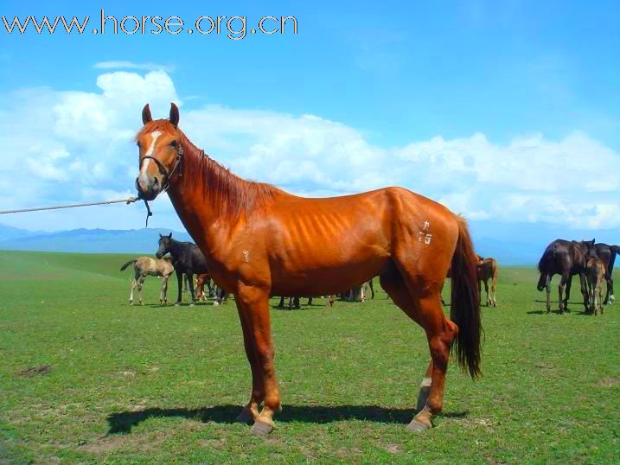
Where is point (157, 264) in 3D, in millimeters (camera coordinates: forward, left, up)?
(22422, 6323, -1347)

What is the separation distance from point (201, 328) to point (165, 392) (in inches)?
257

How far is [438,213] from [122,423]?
12.9ft

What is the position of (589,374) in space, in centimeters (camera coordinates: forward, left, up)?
(779, -403, -205)

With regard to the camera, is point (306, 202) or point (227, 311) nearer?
point (306, 202)

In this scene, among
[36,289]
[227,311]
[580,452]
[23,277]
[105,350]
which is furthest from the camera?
[23,277]

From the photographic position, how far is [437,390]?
5.53m

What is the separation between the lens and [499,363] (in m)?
8.71

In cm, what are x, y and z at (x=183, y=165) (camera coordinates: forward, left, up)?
(552, 129, 69)

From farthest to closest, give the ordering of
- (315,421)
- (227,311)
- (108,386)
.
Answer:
1. (227,311)
2. (108,386)
3. (315,421)

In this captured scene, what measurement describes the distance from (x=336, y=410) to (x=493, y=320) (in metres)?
10.3

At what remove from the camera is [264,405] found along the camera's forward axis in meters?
5.51

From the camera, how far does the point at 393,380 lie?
7.53 meters

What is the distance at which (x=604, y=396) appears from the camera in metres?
6.57

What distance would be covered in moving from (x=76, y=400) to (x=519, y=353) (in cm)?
729

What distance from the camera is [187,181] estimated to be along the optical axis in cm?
557

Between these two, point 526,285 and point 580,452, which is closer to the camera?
point 580,452

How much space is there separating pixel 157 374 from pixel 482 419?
470 cm

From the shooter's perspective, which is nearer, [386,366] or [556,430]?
[556,430]

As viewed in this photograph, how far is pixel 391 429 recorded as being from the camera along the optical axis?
5277 millimetres

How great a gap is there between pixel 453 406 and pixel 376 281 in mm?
34912

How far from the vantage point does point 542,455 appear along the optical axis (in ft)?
15.1

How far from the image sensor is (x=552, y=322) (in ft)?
47.0
